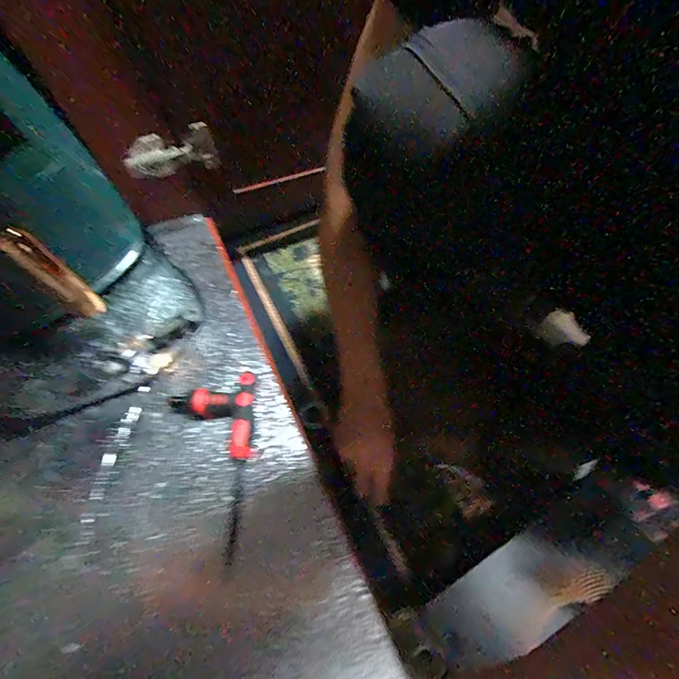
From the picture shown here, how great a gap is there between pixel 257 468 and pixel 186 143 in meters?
0.439

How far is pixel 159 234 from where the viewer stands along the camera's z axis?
554mm

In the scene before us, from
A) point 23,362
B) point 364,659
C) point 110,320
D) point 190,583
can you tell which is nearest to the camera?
point 364,659

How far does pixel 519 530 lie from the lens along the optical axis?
0.325m

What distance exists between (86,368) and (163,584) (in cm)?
27.8

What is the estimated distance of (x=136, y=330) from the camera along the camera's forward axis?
19.06 inches

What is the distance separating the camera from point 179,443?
41.4 centimetres

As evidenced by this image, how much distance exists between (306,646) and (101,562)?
8.69 inches

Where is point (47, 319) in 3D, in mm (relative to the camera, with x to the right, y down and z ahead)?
(-365, -26, 437)

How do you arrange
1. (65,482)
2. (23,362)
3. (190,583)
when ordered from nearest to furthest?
(190,583) → (65,482) → (23,362)

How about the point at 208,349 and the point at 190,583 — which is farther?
the point at 208,349

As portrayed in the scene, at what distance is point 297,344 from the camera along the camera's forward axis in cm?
61.8

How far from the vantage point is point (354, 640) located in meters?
0.320

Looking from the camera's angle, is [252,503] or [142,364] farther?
[142,364]

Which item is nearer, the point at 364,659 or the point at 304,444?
the point at 364,659

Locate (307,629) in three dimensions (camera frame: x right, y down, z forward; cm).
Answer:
(-3.1, 27.4, 33.0)

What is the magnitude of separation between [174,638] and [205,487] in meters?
0.131

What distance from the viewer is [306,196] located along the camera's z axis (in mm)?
732

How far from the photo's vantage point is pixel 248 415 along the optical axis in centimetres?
42.7

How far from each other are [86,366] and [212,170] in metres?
0.332

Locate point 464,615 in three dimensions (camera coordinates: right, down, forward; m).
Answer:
(0.113, 0.249, 0.314)

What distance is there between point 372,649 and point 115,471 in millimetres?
324

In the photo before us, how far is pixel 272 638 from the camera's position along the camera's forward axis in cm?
32.7
